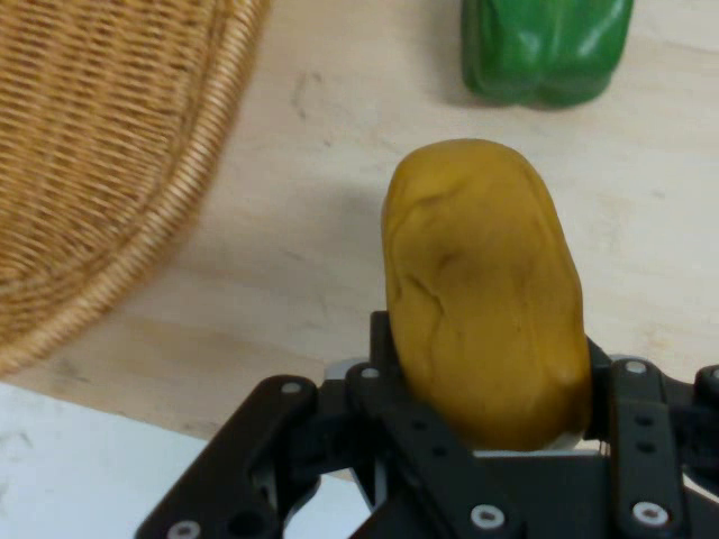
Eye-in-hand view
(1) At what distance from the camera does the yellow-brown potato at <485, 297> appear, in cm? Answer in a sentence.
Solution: The yellow-brown potato at <485, 297> has a depth from the camera of 15.3 cm.
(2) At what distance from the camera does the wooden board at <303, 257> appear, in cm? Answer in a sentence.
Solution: The wooden board at <303, 257> has a depth from the camera of 29.1 cm.
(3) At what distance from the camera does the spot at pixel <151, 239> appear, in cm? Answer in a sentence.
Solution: The spot at pixel <151, 239> has a depth from the camera of 27.9 cm.
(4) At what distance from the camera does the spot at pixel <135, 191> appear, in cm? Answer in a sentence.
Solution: The spot at pixel <135, 191> has a depth from the camera of 29.7 cm.
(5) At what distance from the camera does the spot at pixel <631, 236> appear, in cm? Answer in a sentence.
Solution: The spot at pixel <631, 236> has a depth from the camera of 28.1 cm.
